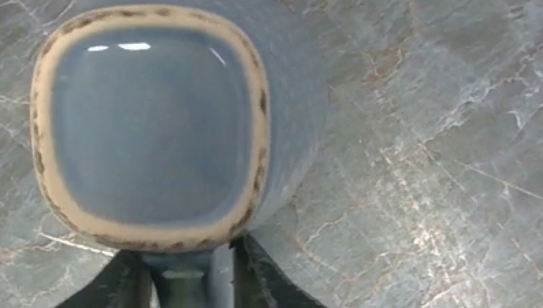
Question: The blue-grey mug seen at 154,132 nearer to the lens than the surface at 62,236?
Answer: Yep

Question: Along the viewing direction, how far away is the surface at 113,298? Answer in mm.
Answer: 97 mm

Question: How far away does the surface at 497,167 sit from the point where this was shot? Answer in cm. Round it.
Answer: 19 cm

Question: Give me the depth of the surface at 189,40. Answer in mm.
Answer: 103 mm

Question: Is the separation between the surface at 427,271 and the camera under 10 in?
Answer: Yep

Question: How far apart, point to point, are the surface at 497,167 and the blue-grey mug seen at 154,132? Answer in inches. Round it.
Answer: 5 in

